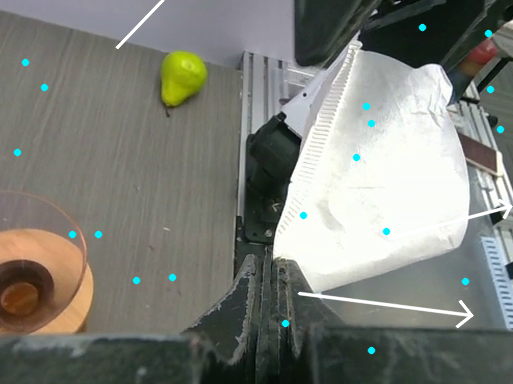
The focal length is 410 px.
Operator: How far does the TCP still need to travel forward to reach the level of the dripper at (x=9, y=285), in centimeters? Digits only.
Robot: 9.7
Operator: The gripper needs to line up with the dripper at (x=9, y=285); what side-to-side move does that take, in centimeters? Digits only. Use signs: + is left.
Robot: 23.0
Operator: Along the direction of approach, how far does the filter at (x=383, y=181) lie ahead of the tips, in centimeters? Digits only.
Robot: 3.4
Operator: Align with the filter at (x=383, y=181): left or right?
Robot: right
